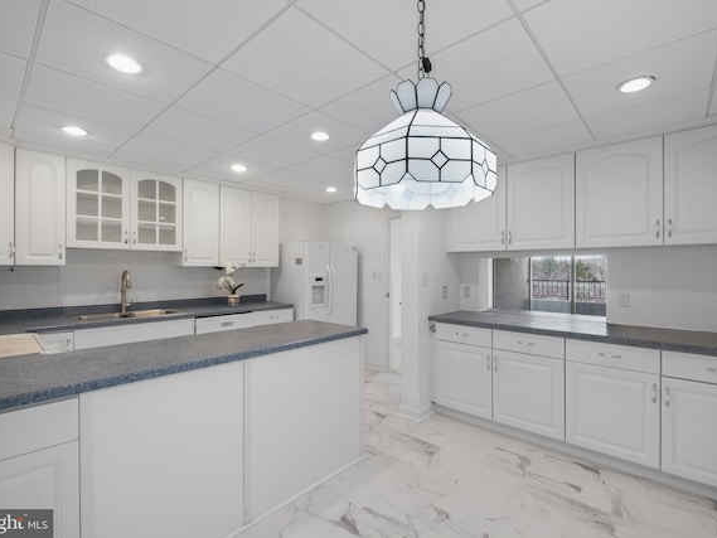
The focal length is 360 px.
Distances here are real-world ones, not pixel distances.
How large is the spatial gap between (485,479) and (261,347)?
5.50ft

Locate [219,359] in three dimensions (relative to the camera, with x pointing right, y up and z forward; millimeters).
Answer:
(-636, -418, 1669)

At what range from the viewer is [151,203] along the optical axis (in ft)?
12.0

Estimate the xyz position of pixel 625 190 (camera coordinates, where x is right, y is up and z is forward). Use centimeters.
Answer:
(197, 57, 257)

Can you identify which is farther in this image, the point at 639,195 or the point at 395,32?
the point at 639,195

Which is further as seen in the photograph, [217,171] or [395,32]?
[217,171]

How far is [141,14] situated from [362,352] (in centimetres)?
204

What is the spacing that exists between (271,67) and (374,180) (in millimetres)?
1062

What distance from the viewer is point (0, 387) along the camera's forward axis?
1.21 m

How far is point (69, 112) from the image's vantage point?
7.41ft

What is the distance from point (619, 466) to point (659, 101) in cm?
232

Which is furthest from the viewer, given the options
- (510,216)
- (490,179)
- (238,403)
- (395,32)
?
(510,216)

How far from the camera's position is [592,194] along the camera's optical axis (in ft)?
8.91

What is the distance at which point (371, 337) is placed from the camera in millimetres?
4876

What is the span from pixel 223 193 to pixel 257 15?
2.98m

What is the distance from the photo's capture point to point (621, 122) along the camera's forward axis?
7.42 ft

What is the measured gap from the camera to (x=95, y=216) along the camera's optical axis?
131 inches

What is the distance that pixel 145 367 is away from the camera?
148 cm

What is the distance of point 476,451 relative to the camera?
2622mm

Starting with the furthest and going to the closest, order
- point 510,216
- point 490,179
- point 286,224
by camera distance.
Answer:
point 286,224, point 510,216, point 490,179

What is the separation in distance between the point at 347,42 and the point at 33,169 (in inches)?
115

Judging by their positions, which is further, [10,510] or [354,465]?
[354,465]

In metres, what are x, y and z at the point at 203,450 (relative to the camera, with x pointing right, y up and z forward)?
(-0.70, -0.82, 1.65)
